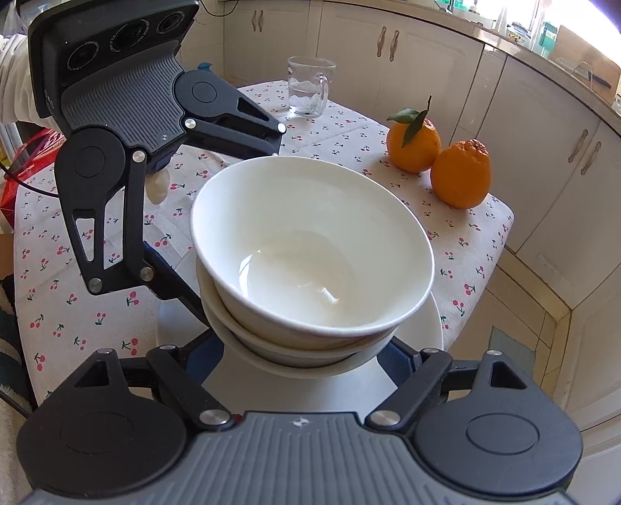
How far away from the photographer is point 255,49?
1.37m

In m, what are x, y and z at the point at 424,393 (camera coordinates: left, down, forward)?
(-0.032, 0.033, 0.066)

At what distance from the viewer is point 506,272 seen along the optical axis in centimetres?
101.9

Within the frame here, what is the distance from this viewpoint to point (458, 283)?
0.865 feet

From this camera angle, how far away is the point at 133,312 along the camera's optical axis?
210 mm

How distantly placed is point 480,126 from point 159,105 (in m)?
1.08

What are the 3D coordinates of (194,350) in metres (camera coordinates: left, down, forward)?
(0.040, 0.031, 0.100)

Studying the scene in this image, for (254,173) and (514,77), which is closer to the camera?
(254,173)

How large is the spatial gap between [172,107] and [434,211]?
30.9 centimetres

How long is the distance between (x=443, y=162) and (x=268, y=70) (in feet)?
5.08

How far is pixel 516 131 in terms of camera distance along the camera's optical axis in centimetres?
71.7

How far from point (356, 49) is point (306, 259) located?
1.28 metres

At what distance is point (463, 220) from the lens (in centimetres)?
33.0

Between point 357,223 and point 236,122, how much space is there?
0.11 metres

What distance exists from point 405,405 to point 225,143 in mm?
172

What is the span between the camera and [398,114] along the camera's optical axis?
0.31 meters

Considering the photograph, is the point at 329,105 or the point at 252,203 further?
the point at 329,105

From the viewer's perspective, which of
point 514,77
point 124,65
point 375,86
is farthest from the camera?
point 375,86

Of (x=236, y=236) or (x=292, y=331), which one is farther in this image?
(x=236, y=236)

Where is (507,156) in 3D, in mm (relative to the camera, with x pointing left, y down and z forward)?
(-749, -399, 792)

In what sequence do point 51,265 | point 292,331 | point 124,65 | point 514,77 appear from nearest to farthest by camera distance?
point 292,331, point 124,65, point 51,265, point 514,77

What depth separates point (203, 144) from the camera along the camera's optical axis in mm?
165

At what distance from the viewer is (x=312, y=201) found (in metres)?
0.15
